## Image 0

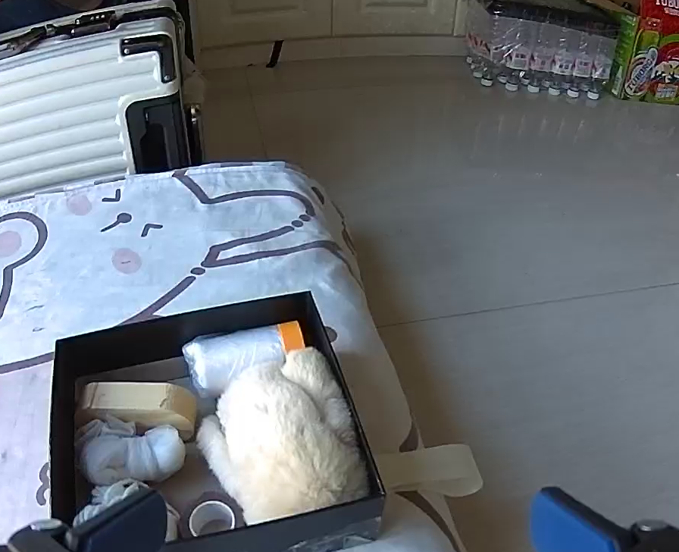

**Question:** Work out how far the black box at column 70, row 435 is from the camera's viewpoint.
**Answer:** 34.9 centimetres

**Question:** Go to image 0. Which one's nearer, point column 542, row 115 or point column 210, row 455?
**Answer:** Point column 210, row 455

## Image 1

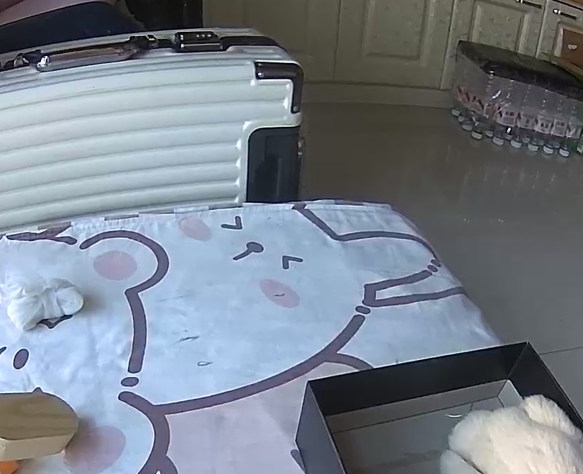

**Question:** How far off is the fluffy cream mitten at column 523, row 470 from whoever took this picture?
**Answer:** 30.4 centimetres

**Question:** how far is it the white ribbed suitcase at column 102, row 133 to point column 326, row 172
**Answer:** 66.6 centimetres

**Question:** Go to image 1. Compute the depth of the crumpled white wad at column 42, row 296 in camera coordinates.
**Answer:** 44.7 centimetres

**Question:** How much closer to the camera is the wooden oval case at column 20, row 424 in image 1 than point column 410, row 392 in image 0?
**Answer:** 34.6 centimetres

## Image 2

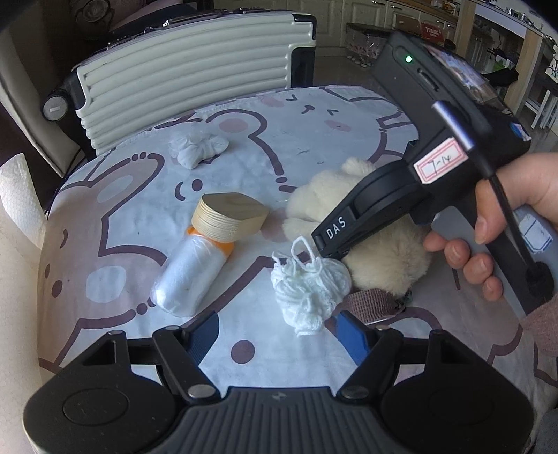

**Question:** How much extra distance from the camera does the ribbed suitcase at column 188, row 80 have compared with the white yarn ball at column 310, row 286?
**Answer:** 17.6 centimetres

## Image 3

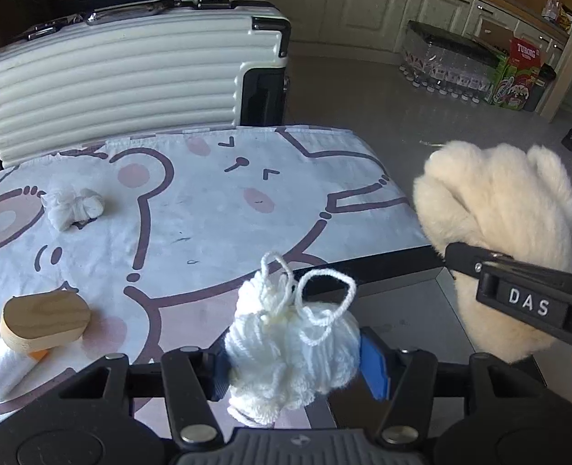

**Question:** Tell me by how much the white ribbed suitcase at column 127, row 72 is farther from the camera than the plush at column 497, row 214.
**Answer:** 23.4 centimetres

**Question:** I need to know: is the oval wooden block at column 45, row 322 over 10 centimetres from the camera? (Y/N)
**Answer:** Y

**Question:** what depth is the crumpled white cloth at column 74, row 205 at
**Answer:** 34.4 centimetres

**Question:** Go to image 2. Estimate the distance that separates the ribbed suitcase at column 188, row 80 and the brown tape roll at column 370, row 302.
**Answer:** 45.1 centimetres

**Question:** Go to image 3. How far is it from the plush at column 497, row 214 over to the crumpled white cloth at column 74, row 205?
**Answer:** 40.6 centimetres

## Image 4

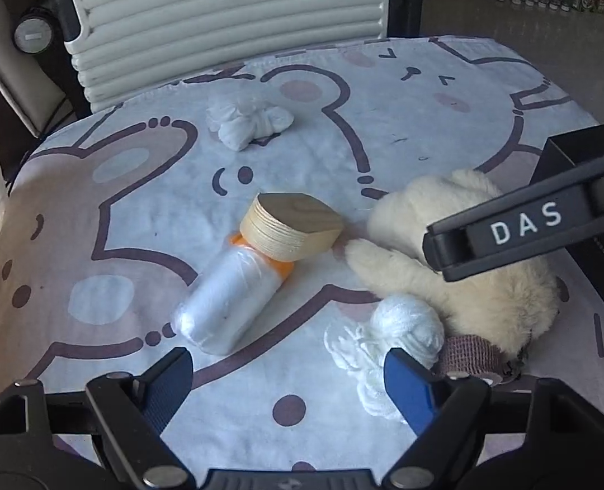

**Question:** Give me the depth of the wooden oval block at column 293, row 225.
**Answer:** 25.2 centimetres

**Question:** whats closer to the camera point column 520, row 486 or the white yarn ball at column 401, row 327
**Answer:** Point column 520, row 486

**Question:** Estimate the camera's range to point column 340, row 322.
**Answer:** 28.0 centimetres

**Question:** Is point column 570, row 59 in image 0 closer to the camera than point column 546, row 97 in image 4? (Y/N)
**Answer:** N

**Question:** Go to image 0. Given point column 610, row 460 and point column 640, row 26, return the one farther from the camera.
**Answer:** Point column 640, row 26

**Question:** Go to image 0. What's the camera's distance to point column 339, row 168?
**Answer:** 103.6 centimetres

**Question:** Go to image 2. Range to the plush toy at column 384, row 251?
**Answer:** 18.8 centimetres

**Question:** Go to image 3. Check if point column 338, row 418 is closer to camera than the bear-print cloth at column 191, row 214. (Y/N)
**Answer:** Y

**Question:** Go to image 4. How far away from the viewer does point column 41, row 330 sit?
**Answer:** 29.4 centimetres

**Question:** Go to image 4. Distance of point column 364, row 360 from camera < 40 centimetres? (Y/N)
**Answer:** Y

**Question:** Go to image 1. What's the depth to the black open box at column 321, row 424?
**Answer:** 31.3 centimetres

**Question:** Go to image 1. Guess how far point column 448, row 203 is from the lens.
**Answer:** 110.2 centimetres

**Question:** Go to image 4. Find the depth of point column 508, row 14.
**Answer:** 108.6 centimetres

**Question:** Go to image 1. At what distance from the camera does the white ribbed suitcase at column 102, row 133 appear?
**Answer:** 54.8 centimetres

